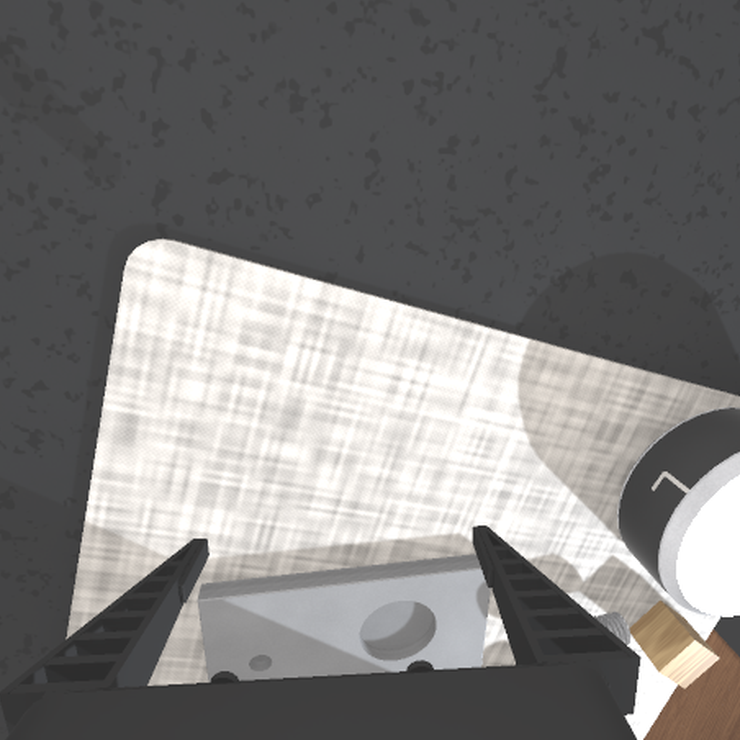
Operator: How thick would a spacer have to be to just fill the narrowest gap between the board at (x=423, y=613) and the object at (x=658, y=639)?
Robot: about 3.2 inches
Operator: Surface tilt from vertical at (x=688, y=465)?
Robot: about 0°
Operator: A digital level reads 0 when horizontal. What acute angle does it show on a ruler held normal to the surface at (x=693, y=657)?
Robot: about 90°
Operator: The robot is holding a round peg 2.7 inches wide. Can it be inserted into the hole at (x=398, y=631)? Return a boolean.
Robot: false
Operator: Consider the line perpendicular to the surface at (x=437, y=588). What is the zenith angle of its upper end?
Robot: about 0°
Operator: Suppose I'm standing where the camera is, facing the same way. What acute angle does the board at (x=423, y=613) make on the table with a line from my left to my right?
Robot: about 1°
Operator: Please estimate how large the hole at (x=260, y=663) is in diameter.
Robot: about 0.4 inches
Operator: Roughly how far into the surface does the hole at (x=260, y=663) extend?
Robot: about 0.2 inches
